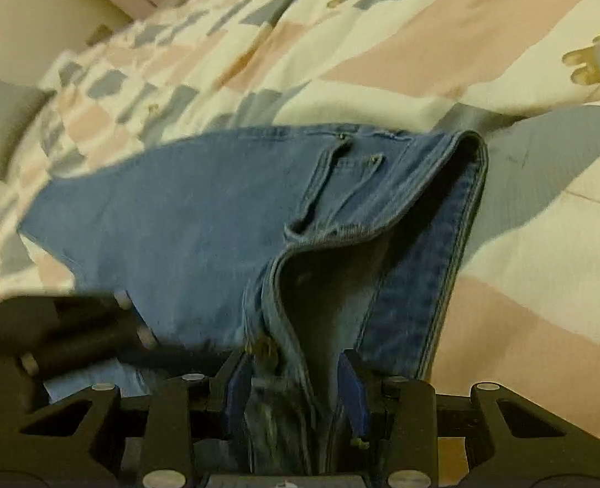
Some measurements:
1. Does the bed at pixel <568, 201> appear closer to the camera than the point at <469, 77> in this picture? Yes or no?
yes
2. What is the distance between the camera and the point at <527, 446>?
about 0.061 metres
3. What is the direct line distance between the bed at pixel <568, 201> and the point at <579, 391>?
about 0.091 metres
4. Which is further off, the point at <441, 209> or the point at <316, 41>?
the point at <316, 41>
